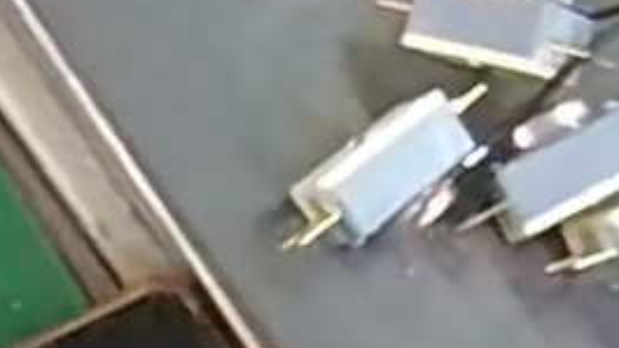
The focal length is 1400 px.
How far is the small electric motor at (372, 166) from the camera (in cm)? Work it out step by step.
Endpoints: (281, 248), (486, 90)
Real size ≈ 6.3 cm
Apparent size = √((486 − 281)² + (248 − 90)²) = 259 px
Depth = focal length × real size / apparent size = 1400 × 6.3 / 259 = 34.1 cm
